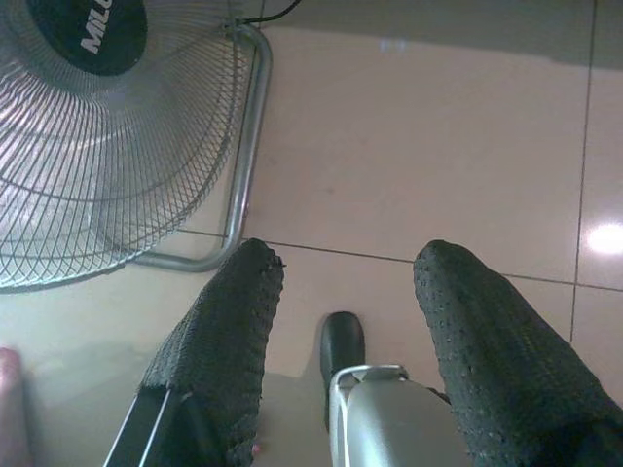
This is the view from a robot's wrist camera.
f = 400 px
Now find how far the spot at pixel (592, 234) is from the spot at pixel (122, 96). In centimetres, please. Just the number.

71.3

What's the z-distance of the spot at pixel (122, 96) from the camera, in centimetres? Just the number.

34.6

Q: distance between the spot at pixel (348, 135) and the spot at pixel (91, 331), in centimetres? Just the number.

53.9

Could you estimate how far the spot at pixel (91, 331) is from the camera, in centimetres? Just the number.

64.5

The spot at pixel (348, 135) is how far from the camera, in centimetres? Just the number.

66.4

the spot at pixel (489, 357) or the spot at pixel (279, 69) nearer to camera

spot at pixel (489, 357)

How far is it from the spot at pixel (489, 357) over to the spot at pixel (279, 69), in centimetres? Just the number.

68.4

